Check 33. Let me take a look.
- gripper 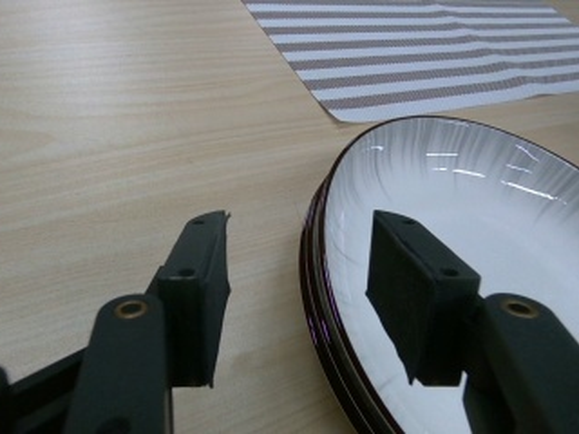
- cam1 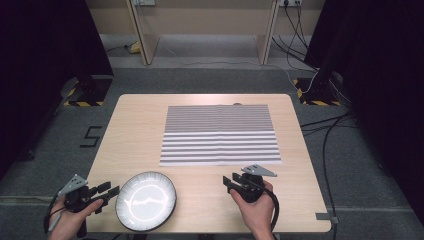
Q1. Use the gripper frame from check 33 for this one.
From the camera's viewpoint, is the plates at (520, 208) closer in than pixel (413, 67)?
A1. Yep

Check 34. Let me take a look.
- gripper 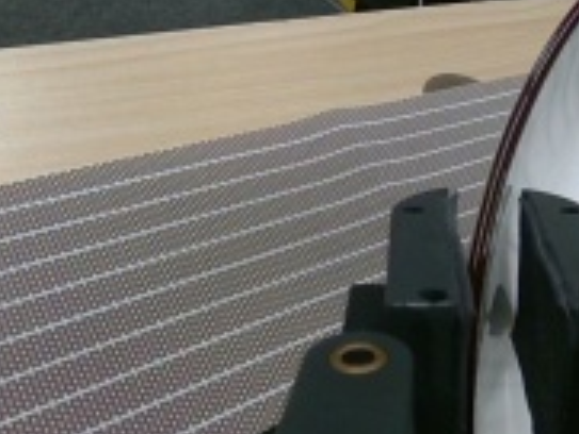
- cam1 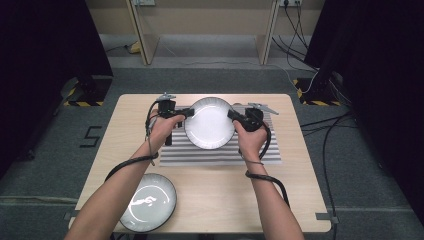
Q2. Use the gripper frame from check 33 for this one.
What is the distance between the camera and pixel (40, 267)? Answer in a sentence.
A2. The distance between the lens and pixel (40, 267) is 15.1 centimetres.

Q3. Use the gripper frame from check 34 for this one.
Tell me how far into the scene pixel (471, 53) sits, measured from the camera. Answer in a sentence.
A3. Seen from the camera, pixel (471, 53) lies at a depth of 40.1 centimetres.

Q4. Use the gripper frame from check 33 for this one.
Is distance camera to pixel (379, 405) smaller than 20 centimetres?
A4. Yep

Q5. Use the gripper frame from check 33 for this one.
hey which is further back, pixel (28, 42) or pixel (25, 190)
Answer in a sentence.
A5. Checking pixel (28, 42) against pixel (25, 190), the farther from the camera turns out to be pixel (28, 42).

